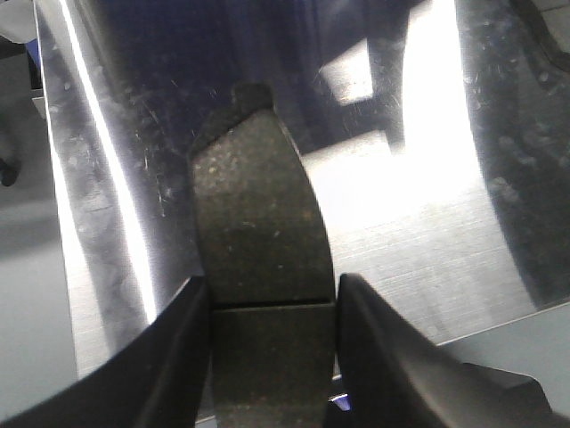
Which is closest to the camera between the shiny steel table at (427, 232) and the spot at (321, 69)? shiny steel table at (427, 232)
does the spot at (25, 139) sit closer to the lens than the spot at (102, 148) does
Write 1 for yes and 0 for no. 0
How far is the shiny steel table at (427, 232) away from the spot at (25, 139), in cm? 129.2
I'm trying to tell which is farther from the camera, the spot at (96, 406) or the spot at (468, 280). spot at (468, 280)
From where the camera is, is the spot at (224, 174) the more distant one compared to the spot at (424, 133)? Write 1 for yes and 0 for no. 0
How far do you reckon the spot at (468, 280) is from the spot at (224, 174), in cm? 25.5
